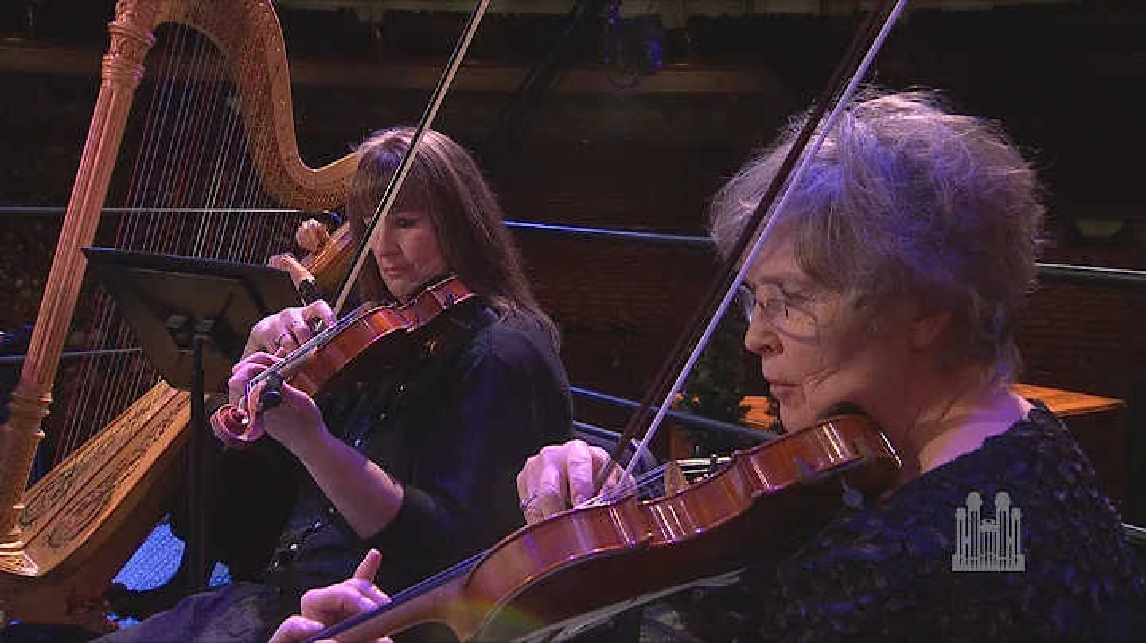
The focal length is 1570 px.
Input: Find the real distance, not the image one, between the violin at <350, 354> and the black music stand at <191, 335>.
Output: Estimated: 0.50 metres.
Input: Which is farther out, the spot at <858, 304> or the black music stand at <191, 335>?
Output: My answer is the black music stand at <191, 335>.
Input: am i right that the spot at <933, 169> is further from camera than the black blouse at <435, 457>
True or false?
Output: false
